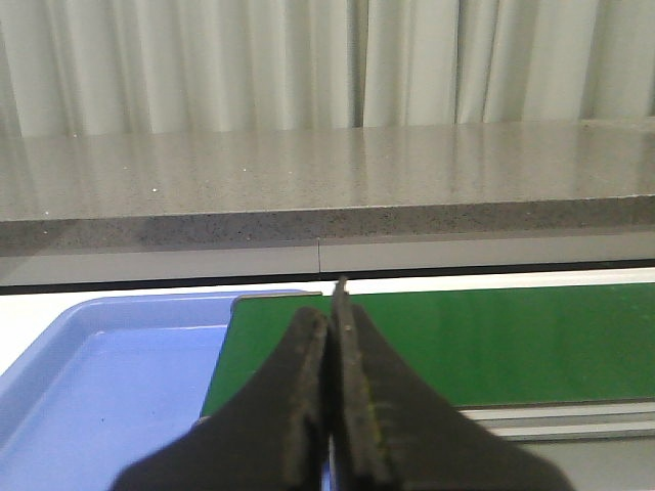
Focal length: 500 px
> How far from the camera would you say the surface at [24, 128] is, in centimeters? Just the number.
117.3
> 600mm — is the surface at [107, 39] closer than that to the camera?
Nope
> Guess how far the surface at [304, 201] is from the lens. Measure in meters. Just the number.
0.626
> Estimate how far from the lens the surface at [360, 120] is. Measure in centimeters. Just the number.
119.9
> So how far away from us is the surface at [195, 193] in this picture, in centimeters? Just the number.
67.1
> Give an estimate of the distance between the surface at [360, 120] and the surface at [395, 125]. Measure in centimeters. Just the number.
8.4
